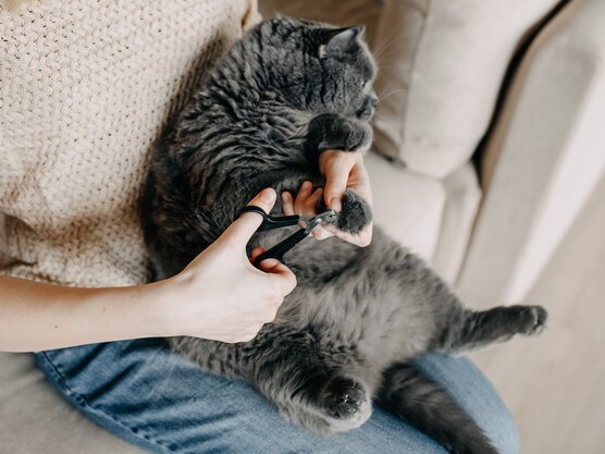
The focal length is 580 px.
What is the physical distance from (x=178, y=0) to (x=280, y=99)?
0.75 ft

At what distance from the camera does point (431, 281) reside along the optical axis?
1.12 meters

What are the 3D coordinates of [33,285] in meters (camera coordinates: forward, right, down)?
(0.81, -0.38, 0.08)

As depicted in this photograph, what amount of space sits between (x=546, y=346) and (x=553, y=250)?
333 millimetres

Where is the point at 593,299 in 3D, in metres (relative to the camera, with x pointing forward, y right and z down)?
(1.70, 0.86, 0.21)

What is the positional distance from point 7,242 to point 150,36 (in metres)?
0.44

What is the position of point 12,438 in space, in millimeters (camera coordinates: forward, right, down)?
(924, -461, 336)

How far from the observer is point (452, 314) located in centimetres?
111

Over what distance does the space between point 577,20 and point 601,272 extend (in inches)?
37.0

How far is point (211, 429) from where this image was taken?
2.99 ft

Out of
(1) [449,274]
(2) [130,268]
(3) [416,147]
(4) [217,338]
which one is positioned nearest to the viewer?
(4) [217,338]

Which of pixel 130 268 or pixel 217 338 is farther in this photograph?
pixel 130 268

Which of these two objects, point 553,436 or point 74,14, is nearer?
point 74,14

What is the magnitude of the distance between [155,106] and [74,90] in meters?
0.14

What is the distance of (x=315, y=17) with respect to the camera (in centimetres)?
169

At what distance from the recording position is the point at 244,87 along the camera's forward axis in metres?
0.99

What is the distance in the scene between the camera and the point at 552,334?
1.62m

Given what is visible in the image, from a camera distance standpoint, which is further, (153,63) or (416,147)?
(416,147)

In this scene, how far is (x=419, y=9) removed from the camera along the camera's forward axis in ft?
3.85

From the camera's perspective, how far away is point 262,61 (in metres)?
1.01

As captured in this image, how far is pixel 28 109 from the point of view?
2.75ft

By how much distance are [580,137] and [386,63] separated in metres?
0.44

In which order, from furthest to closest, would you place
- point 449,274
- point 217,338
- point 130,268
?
point 449,274 > point 130,268 > point 217,338
